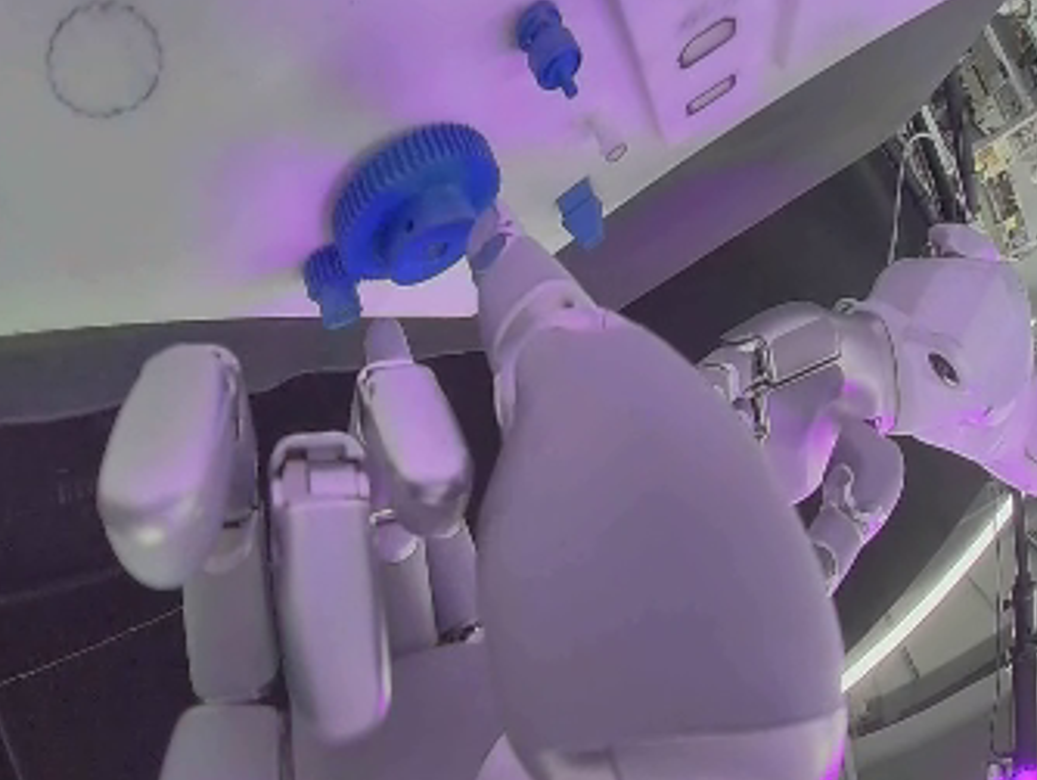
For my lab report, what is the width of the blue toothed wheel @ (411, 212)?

About 5.7 cm, judging by the image.

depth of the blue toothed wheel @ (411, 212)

12.5 cm from the camera.

